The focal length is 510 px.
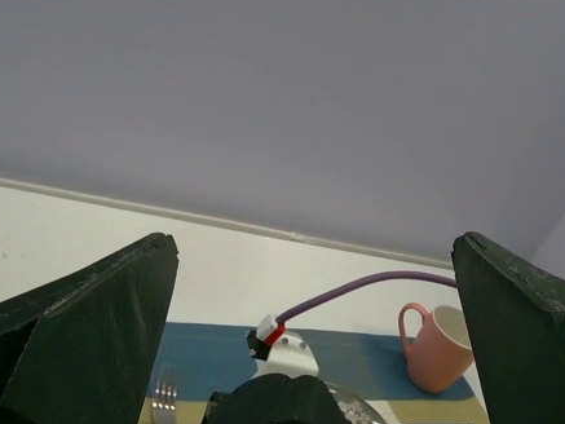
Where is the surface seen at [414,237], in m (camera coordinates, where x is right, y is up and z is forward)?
(0.259, -0.049, 0.977)

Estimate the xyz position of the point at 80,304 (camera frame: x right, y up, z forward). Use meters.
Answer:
(-0.038, -0.017, 0.101)

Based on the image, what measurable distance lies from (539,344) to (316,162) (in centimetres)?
75.4

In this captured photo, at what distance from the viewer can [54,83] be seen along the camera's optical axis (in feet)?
2.264

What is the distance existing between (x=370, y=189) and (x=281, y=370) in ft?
1.743

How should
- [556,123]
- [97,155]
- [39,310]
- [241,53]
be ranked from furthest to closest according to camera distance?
[556,123]
[97,155]
[241,53]
[39,310]

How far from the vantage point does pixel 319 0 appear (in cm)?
67.7

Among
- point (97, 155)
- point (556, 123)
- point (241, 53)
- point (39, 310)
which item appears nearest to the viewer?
point (39, 310)

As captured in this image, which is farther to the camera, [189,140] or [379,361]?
[189,140]

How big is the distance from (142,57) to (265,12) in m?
0.176

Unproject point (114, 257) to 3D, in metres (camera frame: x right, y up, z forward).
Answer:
(-0.040, -0.011, 0.126)

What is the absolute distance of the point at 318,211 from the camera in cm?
89.5

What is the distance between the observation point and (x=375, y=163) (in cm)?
85.7

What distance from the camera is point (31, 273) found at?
0.623 meters

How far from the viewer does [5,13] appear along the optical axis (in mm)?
630

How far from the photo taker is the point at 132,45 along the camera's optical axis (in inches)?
26.62

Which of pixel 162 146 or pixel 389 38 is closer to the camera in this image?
pixel 389 38

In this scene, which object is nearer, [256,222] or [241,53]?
[241,53]

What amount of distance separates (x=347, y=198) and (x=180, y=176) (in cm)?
28.7

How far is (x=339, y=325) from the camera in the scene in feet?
2.434

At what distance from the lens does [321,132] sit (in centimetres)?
80.2

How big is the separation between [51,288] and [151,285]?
0.033 meters

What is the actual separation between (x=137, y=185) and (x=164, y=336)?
0.917ft
